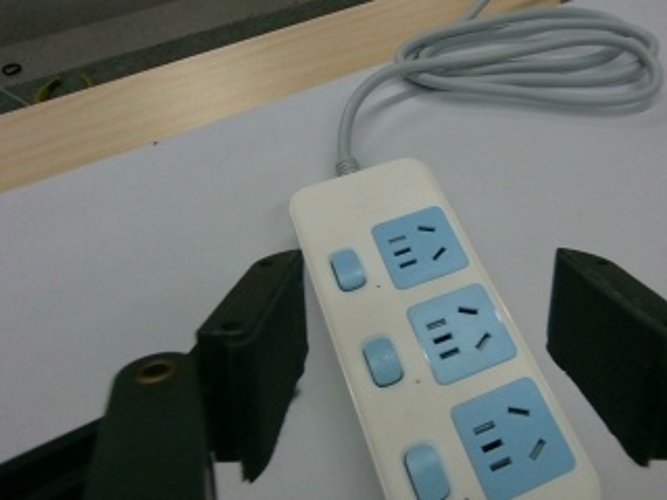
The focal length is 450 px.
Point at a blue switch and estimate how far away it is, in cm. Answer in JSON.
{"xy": [426, 471], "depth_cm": 15.3}
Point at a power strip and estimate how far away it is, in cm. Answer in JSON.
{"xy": [470, 432], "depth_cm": 16.0}
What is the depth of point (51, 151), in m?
0.293
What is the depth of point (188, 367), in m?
0.067
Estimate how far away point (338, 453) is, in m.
0.184
